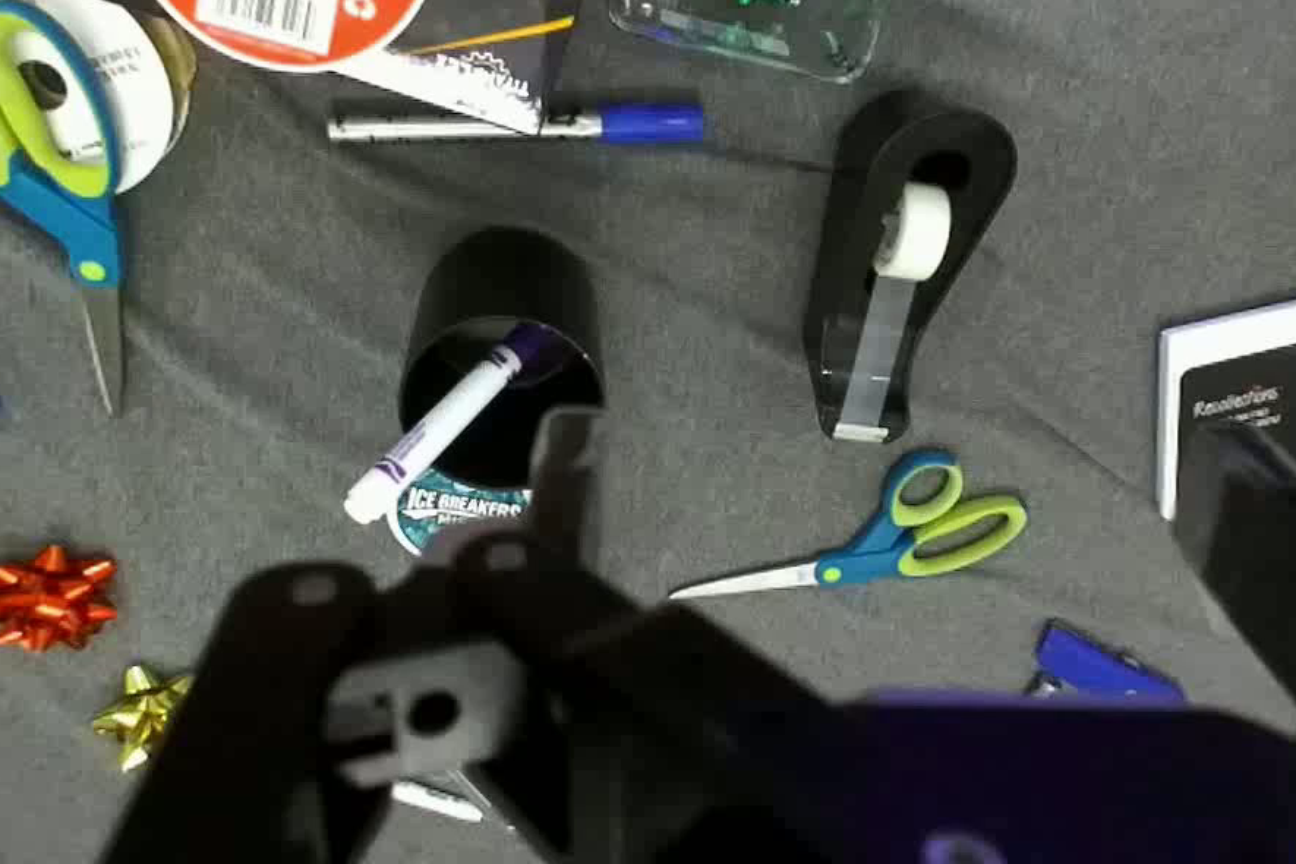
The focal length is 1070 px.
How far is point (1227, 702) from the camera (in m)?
0.725
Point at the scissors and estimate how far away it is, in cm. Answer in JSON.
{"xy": [54, 188], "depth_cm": 44.6}
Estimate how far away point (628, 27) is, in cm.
46.6
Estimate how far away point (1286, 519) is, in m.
0.134
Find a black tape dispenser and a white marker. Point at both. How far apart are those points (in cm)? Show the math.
Black tape dispenser: pixel (927, 155), depth ≈ 44.9 cm
White marker: pixel (374, 495), depth ≈ 40.4 cm
Difference in the image plane ≈ 25.6 cm
Depth difference = 44.9 − 40.4 = 4.5 cm
Straight-line distance = √(difference in the image plane² + depth difference²) = √(25.6² + 4.5²) = 26.0 cm
